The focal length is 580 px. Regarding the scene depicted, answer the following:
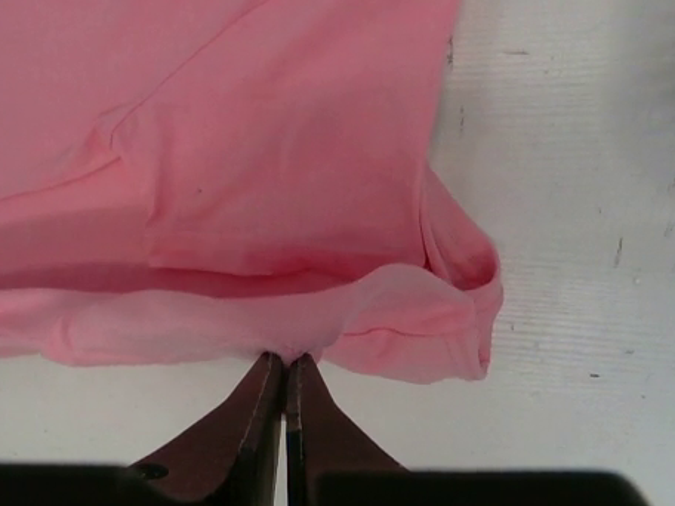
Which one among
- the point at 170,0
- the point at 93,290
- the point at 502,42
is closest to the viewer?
the point at 502,42

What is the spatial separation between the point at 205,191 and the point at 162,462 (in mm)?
265

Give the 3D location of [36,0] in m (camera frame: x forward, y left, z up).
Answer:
(0.325, 0.168, 0.141)

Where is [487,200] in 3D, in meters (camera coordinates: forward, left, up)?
(0.307, -0.077, 0.027)

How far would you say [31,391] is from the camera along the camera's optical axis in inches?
15.38

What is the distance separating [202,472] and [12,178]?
0.34m

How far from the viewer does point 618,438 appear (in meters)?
0.32

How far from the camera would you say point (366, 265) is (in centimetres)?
32.0

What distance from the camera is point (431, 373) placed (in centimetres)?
32.8

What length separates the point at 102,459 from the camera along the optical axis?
1.293ft

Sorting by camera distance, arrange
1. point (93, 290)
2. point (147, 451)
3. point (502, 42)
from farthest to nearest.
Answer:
1. point (147, 451)
2. point (93, 290)
3. point (502, 42)

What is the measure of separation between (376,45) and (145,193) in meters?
0.15

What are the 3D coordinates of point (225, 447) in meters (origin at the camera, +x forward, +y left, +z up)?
(0.083, 0.017, -0.029)

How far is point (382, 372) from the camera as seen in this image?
33.0 cm

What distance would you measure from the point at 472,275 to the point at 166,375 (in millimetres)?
202

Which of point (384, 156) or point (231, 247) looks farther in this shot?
point (231, 247)

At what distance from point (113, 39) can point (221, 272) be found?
0.14m

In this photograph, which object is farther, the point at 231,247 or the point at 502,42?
the point at 231,247

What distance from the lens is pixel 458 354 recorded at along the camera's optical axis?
12.44 inches

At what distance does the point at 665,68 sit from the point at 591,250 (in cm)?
9.0

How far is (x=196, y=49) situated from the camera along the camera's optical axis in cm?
31.6

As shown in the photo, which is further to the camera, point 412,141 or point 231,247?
point 231,247

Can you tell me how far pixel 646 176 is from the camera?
0.954 ft
